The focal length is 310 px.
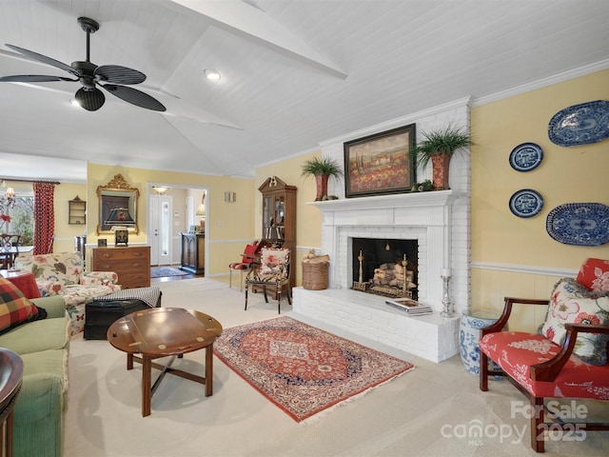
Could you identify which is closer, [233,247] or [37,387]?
[37,387]

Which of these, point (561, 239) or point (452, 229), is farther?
point (452, 229)

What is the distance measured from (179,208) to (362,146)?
7261mm

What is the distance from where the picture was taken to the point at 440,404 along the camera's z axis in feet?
7.13

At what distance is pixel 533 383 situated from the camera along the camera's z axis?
70.1 inches

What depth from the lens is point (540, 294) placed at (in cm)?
272

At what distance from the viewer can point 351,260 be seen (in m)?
4.53

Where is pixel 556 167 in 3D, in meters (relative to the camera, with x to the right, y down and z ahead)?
(2.17, -0.53, 2.64)

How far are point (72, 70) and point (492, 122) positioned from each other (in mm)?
3730

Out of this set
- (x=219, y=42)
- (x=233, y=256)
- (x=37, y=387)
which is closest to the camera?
(x=37, y=387)

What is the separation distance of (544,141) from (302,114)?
2.76 metres

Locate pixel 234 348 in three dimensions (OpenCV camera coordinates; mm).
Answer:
(-703, 1210, 3082)

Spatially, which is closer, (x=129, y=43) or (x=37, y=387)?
(x=37, y=387)

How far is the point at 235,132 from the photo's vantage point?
17.6ft

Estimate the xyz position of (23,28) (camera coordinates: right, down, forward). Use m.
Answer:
(-2.81, -2.00, 3.06)

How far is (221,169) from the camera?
24.0ft

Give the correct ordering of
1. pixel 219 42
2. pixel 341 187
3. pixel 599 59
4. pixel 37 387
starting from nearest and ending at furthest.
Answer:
1. pixel 37 387
2. pixel 599 59
3. pixel 219 42
4. pixel 341 187

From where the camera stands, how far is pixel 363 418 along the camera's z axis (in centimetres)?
201

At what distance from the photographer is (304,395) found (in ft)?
7.40

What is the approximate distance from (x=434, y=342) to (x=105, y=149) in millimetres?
6327

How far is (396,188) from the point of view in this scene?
3.74 m

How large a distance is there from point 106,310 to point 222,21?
3.11 m

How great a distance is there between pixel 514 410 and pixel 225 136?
542 centimetres
